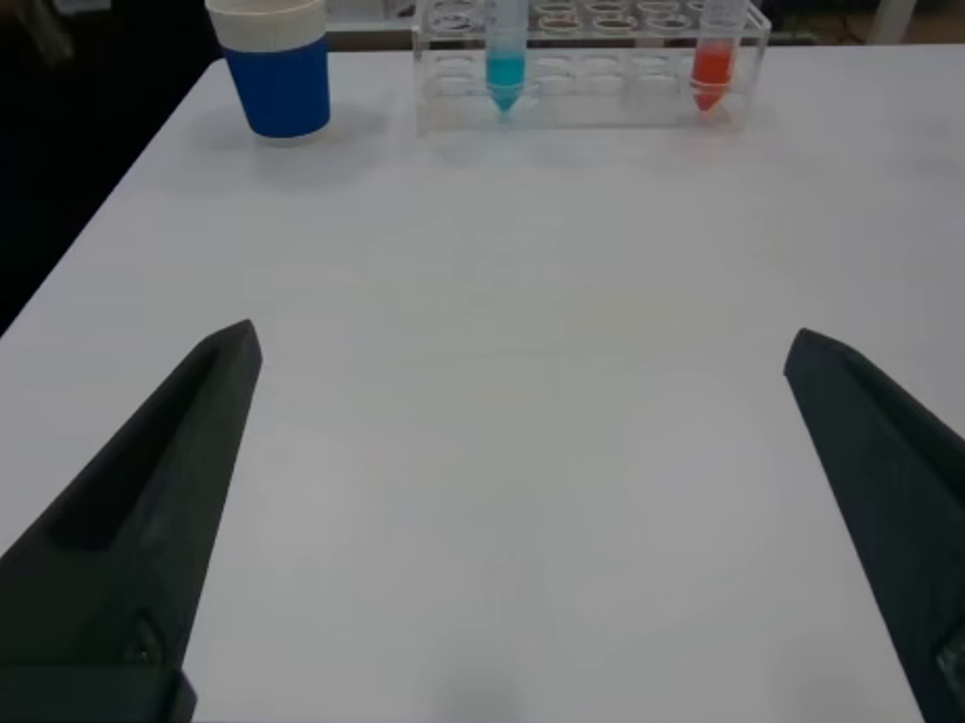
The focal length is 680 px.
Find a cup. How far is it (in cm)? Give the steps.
Pixel: (283, 51)
Opposite edges: (231, 70), (327, 66)
Span in pixels = √((327 − 231)² + (70 − 66)²) = 96 px
True span ≈ 6.3 cm
Distance = focal length × true span ÷ span in pixels = 680 × 6.3 ÷ 96 = 44.6 cm
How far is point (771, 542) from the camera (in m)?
0.251
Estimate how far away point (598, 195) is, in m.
0.426
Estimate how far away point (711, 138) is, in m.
0.481
